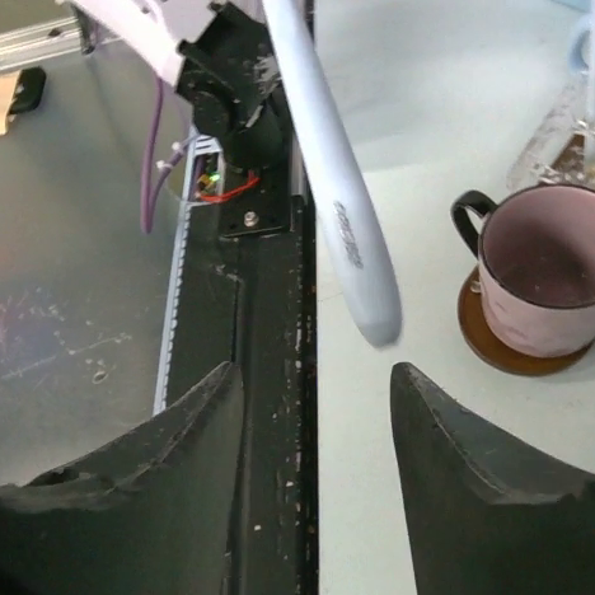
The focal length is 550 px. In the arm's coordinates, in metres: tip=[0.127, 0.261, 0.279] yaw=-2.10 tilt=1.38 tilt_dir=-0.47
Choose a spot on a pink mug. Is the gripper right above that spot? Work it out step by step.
Pink mug: pixel (551, 261)
Where the gripper would land: (421, 507)
Gap right in the picture ≈ 0.110 m
Gap up in the picture ≈ 0.156 m
Picture right, in the arm's axes = (cos(yaw), sin(yaw)) = (cos(-2.10), sin(-2.10)) = (-0.505, -0.863)
Picture up, in the arm's axes = (-sin(yaw), cos(yaw)) = (0.863, -0.505)
Move = gap right · picture right + gap up · picture up = 0.110 · (-0.505, -0.863) + 0.156 · (0.863, -0.505) = (0.079, -0.174) m
New position = tip + move = (0.127, 0.261) + (0.079, -0.174) = (0.206, 0.087) m
Distance to move = √(0.079² + (-0.174)²) = 0.191 m
Lined up (within 0.02 m)? 0.191 ≥ 0.02, so no
